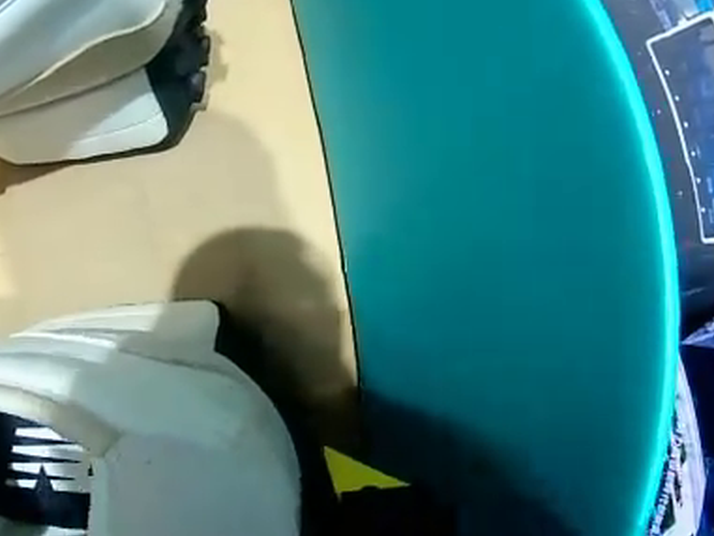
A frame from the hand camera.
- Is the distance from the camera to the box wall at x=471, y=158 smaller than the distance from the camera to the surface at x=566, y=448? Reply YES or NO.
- NO.
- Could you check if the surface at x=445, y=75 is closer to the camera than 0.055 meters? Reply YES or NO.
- NO.
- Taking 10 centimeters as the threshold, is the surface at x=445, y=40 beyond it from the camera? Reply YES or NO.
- NO.
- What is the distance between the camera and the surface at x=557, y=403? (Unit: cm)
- Around 6 centimeters.
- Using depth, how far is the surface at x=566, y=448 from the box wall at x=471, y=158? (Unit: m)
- Around 0.06 meters.
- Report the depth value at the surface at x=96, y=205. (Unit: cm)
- Around 13 centimeters.
